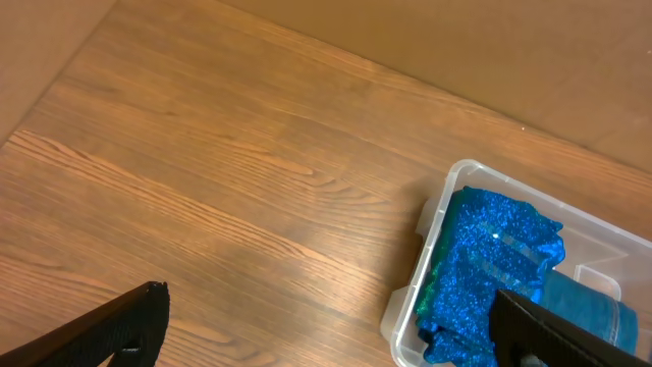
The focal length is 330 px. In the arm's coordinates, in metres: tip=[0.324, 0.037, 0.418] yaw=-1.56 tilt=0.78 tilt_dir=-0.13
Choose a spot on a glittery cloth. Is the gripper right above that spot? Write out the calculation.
Glittery cloth: pixel (499, 249)
Going straight down, the gripper lands at: (289, 293)
Offset right in the picture ≈ 0.263 m
Offset up in the picture ≈ 0.055 m
Picture right, in the arm's axes = (cos(yaw), sin(yaw)) = (cos(-1.56), sin(-1.56)) = (0.011, -1.000)
Picture up, in the arm's axes = (-sin(yaw), cos(yaw)) = (1.000, 0.011)
Move = offset right * picture right + offset up * picture up = 0.263 * (0.011, -1.000) + 0.055 * (1.000, 0.011) = (0.058, -0.262) m
Target = tip + move = (0.324, 0.037) + (0.058, -0.262) = (0.382, -0.225) m
Length of the move = sqrt(0.058^2 + (-0.262)^2) = 0.268 m
Lined up (within 0.02 m)? 0.268 >= 0.02, so no
